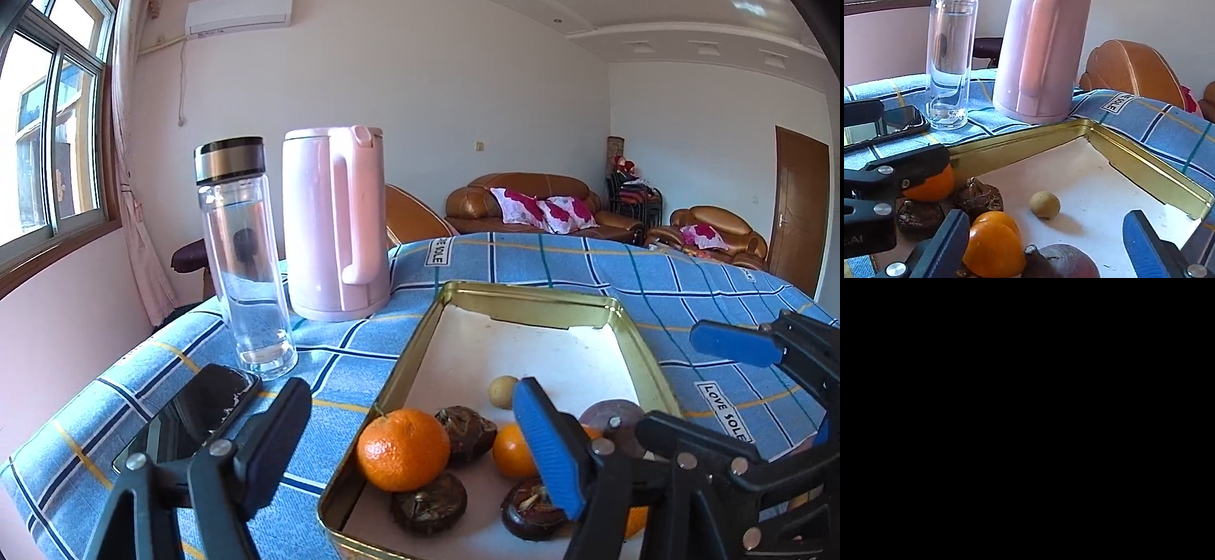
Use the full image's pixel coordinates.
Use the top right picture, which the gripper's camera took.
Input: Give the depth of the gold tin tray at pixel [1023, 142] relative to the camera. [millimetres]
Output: 305 millimetres
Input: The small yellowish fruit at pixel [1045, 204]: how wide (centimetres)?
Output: 2.8 centimetres
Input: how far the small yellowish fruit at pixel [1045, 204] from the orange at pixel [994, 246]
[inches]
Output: 3.7 inches
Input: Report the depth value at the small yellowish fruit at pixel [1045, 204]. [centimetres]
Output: 23.9 centimetres
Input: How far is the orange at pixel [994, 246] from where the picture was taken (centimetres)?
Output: 14.9 centimetres
